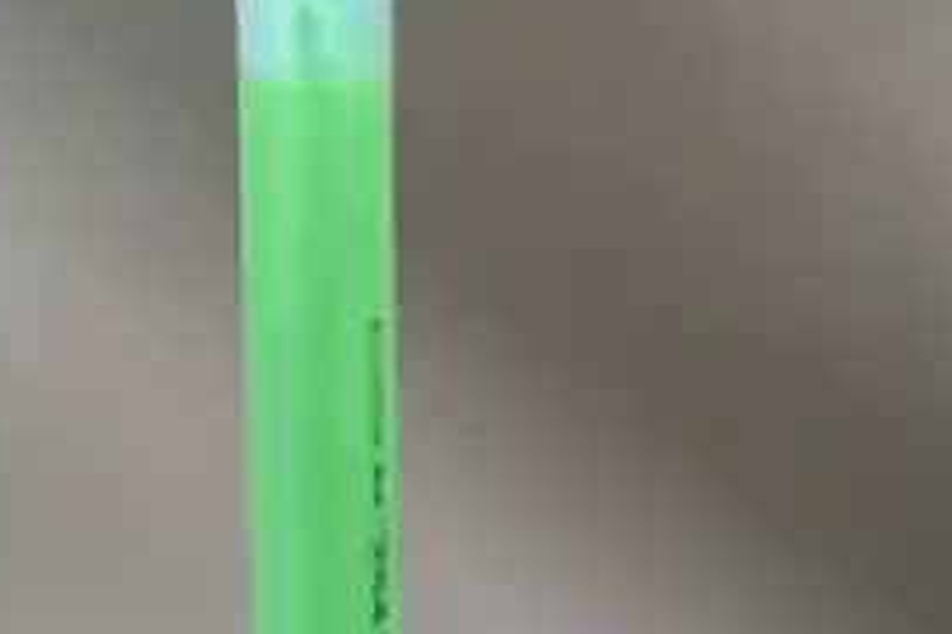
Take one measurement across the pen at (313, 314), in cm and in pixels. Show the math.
Actual size ≈ 1.5 cm
Edge pixels: (243, 315), (394, 314)
Apparent size = √((394 - 243)² + (315 - 314)²) = 151 px
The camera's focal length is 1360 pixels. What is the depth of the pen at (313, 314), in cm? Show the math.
Depth = focal length × actual size / apparent size = 1360 × 1.5 / 151 = 13.5 cm
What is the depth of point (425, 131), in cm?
51.0
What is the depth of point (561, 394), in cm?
50.4
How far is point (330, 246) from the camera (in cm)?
13.3
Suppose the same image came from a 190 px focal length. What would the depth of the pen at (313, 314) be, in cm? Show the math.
Depth = focal length × actual size / apparent size = 190 × 1.5 / 151 = 1.9 cm
